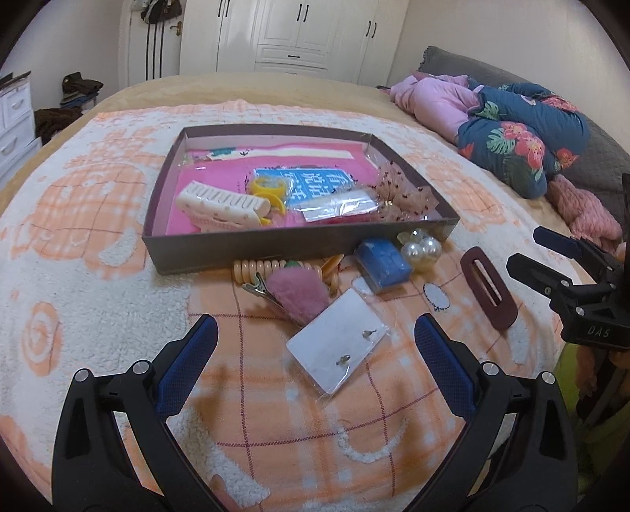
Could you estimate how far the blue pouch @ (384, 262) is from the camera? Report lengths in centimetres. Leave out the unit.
18.2

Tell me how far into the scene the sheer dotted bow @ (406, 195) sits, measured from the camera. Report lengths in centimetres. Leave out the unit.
24.0

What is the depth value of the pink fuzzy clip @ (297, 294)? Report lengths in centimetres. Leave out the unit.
13.9

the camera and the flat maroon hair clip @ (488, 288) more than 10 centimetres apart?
yes

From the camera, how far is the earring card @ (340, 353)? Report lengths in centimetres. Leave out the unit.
13.2

